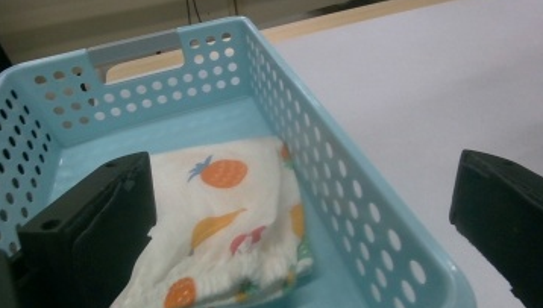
How far is the point at x=229, y=213 located from pixel x=106, y=173 in centimeters? Digits only.
=> 15.2
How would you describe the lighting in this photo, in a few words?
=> Dim indoor lighting
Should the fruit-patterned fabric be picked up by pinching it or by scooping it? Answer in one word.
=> Pinching
what is distance of the point at x=229, y=213 to the camera
[centimeters] Digits only.
=> 22.7
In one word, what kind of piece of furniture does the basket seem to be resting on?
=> Table
How far does pixel x=155, y=160 sit from pixel x=112, y=260 in centimeters? Digits only.
=> 20.3
Can you tell me which is farther away, pixel x=112, y=260 or pixel x=34, y=178?
=> pixel x=34, y=178
